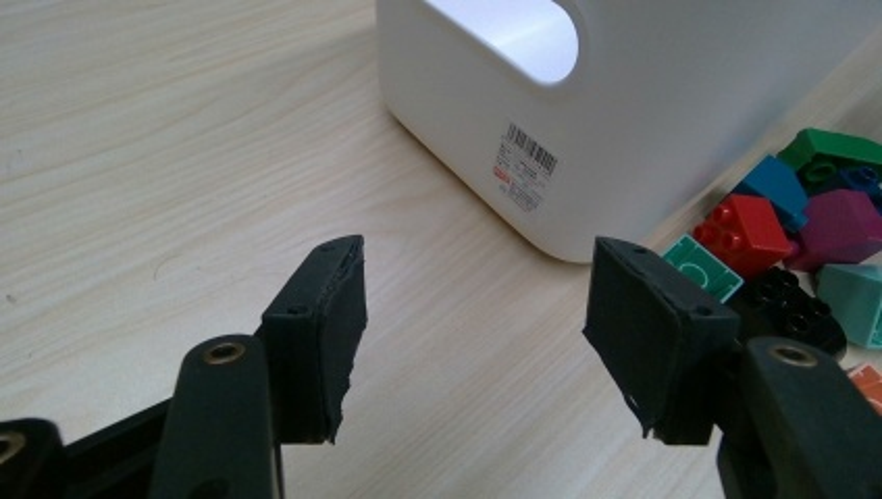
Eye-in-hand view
the barcode sticker near (525, 165) width (real) (centimeters) ... 2.5
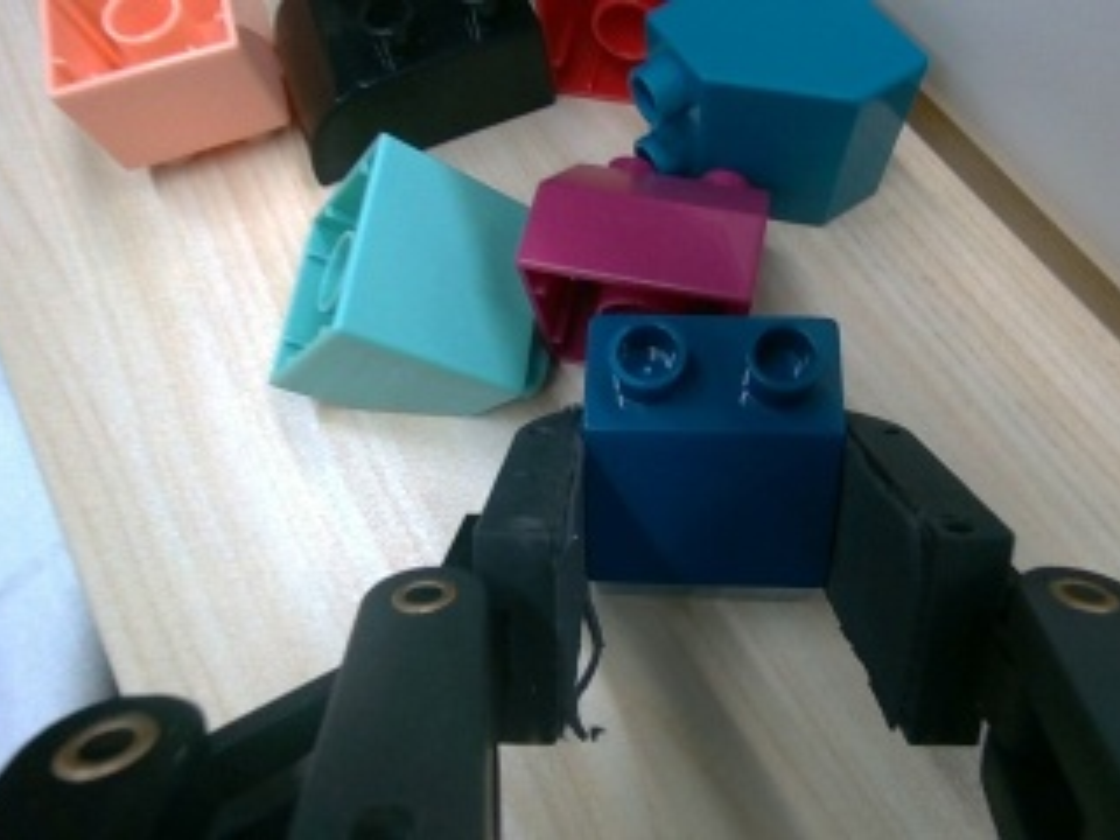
the teal-blue brick near (715, 418) width (real) (centimeters) ... 2.7
